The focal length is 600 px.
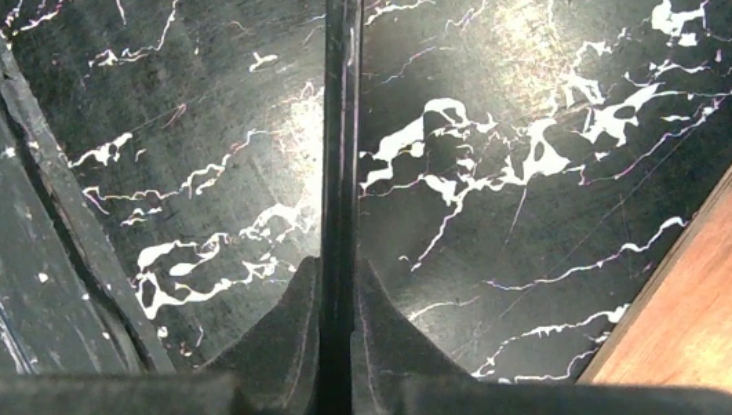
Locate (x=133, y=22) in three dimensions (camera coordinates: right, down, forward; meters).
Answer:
(-0.125, -0.099, 0.312)

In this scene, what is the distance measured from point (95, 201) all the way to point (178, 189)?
5.3 cm

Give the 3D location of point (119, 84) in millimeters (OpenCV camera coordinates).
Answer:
(-136, -68, 321)

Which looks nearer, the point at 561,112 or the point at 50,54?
the point at 561,112

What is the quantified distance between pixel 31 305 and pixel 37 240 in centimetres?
4.3

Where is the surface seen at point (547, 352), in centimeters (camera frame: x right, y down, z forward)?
(9.5, 7.6, 31.9)

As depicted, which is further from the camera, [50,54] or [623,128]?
[50,54]

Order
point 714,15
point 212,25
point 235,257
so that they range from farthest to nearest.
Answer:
point 235,257 → point 212,25 → point 714,15

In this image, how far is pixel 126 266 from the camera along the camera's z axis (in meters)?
0.346

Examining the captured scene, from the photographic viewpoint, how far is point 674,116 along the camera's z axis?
28.4cm

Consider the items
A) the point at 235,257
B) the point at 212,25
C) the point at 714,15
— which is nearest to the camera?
the point at 714,15

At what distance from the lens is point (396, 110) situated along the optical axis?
0.302m

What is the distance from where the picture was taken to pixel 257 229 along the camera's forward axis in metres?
0.328

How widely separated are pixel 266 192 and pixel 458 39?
0.417 feet

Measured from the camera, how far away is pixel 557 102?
0.952 ft

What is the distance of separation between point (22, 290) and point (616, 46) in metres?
0.363

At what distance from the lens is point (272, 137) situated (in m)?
0.315

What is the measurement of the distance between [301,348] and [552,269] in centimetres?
24.3

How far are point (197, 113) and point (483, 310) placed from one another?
18.5cm

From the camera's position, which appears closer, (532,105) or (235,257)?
(532,105)

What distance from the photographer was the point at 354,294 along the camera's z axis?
4.50 inches

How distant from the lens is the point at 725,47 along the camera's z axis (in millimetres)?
274

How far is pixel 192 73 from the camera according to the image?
1.029ft
